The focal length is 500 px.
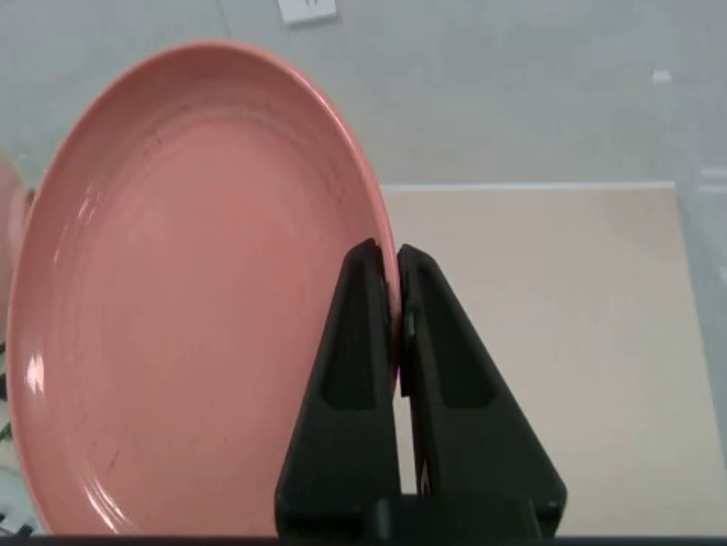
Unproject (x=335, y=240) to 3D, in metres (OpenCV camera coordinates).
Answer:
(-0.008, -0.010, 0.145)

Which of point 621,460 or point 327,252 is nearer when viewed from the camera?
point 327,252

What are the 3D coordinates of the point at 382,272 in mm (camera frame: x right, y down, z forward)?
(4, 0, 113)

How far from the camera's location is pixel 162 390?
0.596 ft

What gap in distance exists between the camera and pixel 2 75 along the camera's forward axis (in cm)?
97.5

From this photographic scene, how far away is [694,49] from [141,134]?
1.913ft

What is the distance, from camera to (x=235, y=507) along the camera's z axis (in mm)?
155

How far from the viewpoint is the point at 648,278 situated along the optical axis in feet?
1.572

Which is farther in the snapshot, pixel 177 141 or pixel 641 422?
pixel 641 422

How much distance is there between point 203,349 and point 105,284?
0.058m

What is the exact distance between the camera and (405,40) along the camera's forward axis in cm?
63.5

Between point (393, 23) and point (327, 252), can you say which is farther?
point (393, 23)

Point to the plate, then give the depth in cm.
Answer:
(177, 288), 18.1 cm

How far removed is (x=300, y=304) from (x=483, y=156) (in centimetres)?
59.2

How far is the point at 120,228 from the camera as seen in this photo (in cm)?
19.4

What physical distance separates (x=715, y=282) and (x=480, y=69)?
43.2 centimetres

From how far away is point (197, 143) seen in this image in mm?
175

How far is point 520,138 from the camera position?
0.657 m
